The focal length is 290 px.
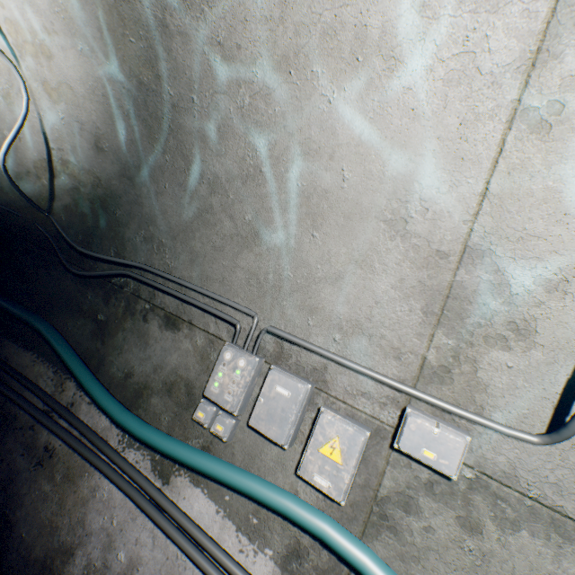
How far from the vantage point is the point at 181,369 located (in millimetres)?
2268

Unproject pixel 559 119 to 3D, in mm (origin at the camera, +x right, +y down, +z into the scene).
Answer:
(987, -612, 1044)

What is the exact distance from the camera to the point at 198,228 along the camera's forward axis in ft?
7.42

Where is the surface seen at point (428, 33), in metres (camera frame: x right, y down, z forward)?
(0.54, -0.98, 1.11)

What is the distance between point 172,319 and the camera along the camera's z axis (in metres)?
2.40

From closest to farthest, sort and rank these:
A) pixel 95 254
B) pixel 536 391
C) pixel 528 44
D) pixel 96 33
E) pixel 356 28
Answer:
pixel 528 44, pixel 356 28, pixel 536 391, pixel 96 33, pixel 95 254

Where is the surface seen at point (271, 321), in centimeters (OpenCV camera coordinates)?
(-11, 24, 202)

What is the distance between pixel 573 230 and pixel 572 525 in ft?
4.19

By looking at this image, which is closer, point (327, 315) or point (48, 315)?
point (327, 315)

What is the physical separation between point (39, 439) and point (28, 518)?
0.56 meters

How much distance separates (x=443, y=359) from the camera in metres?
1.52

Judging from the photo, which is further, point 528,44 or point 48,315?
point 48,315

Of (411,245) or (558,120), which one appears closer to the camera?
(558,120)

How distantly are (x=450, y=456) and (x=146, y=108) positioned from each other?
2.86 metres

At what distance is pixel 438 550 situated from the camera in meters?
1.42

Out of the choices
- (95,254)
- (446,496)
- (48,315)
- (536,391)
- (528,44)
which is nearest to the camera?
(528,44)

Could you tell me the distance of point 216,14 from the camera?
1472 millimetres

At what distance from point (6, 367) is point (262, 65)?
10.8ft

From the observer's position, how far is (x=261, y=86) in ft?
5.17

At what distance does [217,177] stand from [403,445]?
1996 millimetres

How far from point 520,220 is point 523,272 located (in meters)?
0.23

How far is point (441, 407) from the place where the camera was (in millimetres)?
1485

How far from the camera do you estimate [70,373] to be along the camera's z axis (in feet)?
8.51
